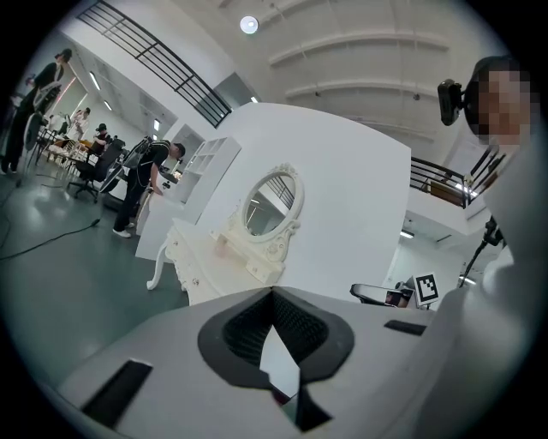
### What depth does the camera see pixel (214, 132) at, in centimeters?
304.1 cm.

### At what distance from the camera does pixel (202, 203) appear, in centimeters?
157.9 cm.

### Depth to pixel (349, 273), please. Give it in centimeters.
61.1 cm.

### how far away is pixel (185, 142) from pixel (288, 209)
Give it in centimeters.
393.7 cm.

